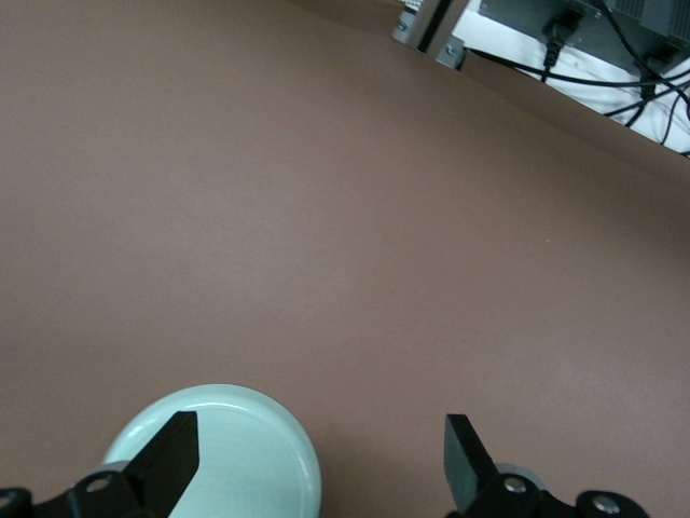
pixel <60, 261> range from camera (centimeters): 35.8
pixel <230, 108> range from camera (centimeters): 40.3
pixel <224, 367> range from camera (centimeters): 36.6
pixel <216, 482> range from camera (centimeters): 32.7
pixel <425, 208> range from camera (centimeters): 41.8
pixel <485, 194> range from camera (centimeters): 43.2
